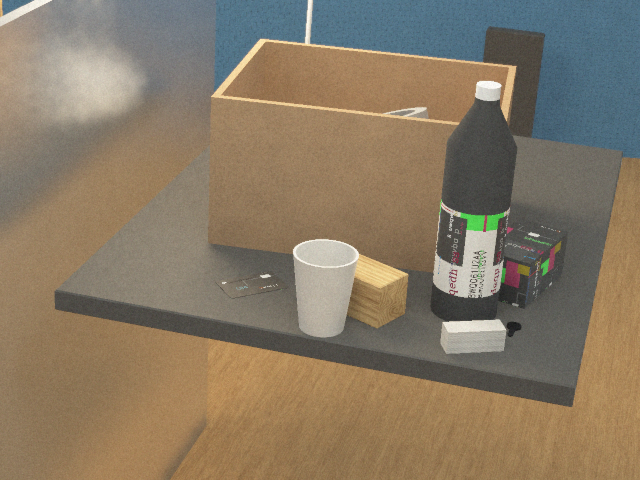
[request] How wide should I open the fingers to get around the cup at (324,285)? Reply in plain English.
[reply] Close to 7cm.
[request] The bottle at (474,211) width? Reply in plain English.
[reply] I'd say 9cm.
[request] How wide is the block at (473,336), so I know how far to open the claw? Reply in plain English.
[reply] Around 4cm, I'd say.
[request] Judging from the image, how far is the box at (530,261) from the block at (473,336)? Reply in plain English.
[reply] 16cm
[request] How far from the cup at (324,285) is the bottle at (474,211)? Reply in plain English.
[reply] Just about 21cm.
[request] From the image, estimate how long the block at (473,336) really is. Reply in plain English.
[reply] Best guess, 8cm.
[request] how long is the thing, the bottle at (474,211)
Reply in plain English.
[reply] 31cm end to end.
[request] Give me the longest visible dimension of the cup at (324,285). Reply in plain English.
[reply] Approximately 12cm.
